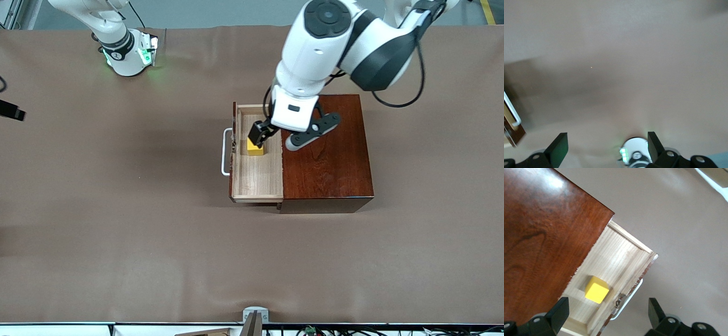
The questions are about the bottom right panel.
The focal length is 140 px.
- In the approach direction, what's the distance between the fingertips and the whole block at [597, 290]? (in centimeters) Tell me briefly.
- Approximately 19.7 centimeters.
- The whole block at [597, 290]: left or right of the hand? Tell me briefly.
- My answer: left.
